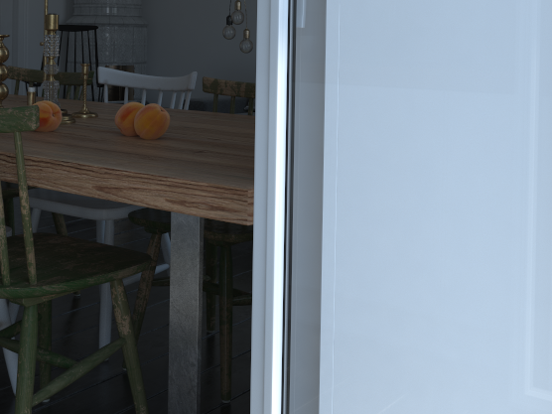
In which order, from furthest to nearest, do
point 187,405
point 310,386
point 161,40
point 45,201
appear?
point 310,386
point 161,40
point 45,201
point 187,405

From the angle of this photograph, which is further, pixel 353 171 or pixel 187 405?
pixel 353 171

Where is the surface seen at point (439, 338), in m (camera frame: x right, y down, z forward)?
(2.90, 2.27, 16.48)

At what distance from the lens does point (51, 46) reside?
239cm

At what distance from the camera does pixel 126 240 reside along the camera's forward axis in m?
4.12

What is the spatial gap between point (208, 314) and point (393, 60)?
46.6 feet

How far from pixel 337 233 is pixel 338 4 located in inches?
168

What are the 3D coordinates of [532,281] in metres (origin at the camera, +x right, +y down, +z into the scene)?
(4.66, 1.30, 16.67)

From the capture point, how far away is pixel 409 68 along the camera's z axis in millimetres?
16601

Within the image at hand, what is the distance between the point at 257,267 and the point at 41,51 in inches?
262

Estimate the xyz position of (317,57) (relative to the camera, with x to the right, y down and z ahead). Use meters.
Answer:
(0.79, -2.80, 16.32)

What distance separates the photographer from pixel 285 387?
821 centimetres

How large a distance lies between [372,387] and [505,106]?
5676 millimetres

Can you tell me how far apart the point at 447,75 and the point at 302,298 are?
4.97 metres

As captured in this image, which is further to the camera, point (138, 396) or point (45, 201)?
point (45, 201)

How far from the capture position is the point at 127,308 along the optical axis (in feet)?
7.00

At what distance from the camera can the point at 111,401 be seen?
95.2 inches

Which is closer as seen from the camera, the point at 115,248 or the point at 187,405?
the point at 187,405

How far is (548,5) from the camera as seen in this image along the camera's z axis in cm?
1647

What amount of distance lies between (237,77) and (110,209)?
15.8 ft

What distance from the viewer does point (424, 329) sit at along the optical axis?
54.0ft

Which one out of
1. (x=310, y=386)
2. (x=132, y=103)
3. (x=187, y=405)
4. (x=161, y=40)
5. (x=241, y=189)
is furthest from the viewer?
(x=310, y=386)

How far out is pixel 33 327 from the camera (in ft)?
6.22
